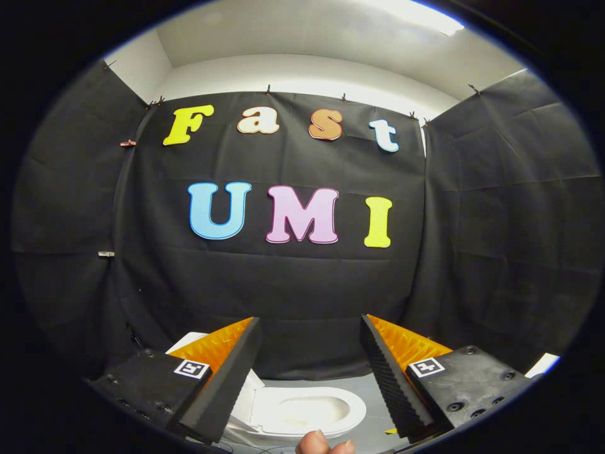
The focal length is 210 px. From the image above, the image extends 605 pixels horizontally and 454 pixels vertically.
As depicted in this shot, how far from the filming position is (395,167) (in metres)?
1.121

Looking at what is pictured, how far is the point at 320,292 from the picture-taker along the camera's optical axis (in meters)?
0.983

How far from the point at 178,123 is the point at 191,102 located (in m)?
0.202

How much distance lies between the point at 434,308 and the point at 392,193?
2.660 ft

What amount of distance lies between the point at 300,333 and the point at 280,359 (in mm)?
248

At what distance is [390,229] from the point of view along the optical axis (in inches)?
42.75

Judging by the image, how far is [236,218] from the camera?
0.945 metres

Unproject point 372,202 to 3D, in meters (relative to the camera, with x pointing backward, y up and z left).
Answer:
(-1.077, 0.159, -0.379)

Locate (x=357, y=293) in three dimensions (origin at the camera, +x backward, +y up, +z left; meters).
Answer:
(-1.024, -0.407, -0.293)

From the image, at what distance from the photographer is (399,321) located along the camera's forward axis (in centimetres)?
109.0

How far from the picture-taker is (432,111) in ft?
4.016

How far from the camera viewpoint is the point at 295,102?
41.00 inches

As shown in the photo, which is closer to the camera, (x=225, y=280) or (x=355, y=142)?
(x=225, y=280)

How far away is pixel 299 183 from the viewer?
1022mm

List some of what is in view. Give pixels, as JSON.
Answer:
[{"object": "white toilet", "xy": [307, 410]}, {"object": "tank", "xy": [188, 342]}, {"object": "white lid", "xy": [244, 397]}]

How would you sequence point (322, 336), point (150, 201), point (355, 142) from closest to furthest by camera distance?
1. point (150, 201)
2. point (322, 336)
3. point (355, 142)

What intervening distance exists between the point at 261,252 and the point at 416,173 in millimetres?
1075
